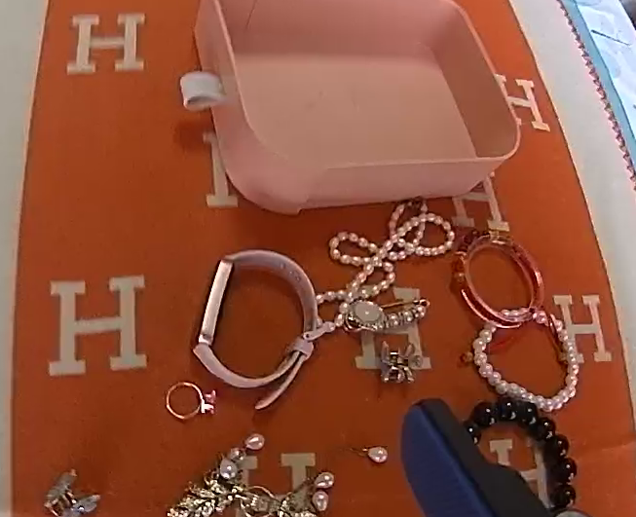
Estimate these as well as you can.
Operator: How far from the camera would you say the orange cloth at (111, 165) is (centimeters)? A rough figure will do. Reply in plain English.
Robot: From the lens, the orange cloth at (111, 165) is about 29 centimeters away.
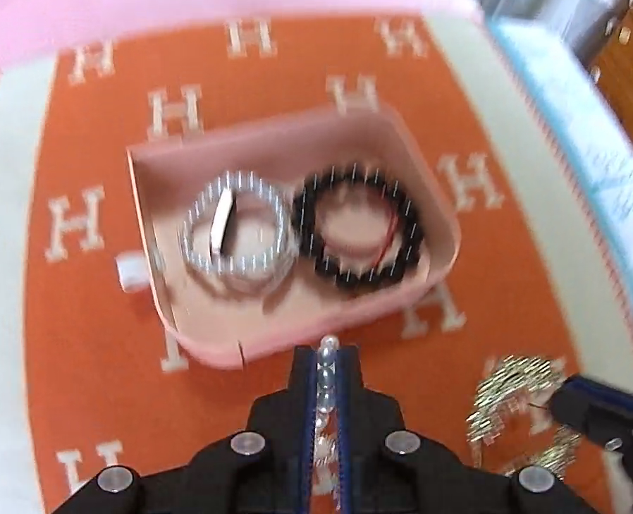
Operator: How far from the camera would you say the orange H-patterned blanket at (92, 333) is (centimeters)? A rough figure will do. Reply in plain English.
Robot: From the lens, the orange H-patterned blanket at (92, 333) is about 24 centimeters away.
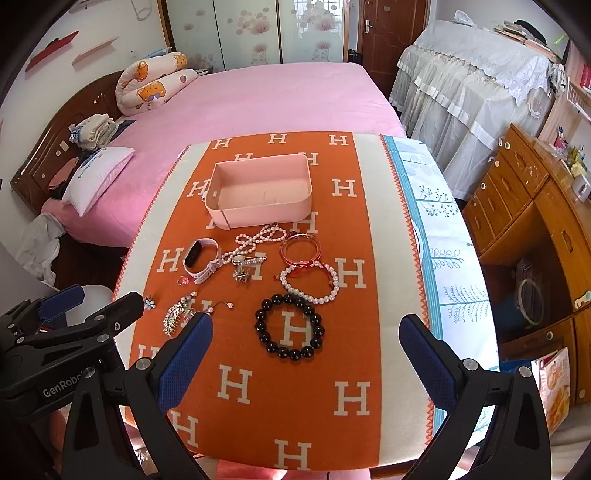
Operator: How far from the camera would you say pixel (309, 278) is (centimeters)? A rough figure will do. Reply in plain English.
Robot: From the lens, pixel (309, 278) is about 31 centimeters away.
